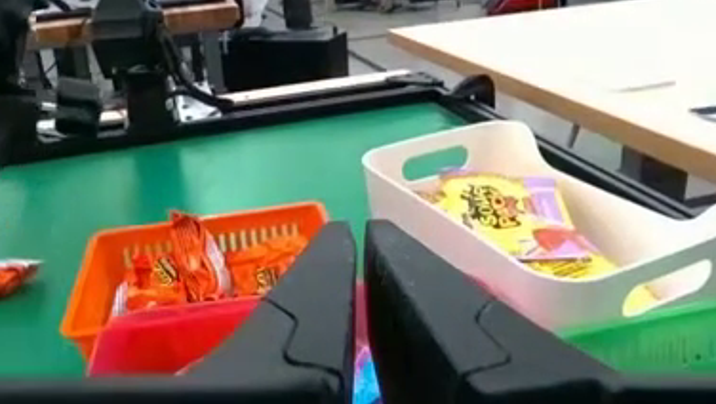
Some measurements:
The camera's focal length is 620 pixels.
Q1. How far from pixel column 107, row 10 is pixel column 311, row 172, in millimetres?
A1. 291 mm.

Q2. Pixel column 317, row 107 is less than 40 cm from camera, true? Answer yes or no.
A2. No.

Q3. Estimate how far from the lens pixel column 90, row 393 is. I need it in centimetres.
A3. 3.6 cm.

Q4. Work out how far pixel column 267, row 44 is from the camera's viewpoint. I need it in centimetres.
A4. 256.2 cm.

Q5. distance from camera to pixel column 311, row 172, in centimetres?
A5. 61.5 cm.

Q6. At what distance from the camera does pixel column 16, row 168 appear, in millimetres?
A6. 668 mm.

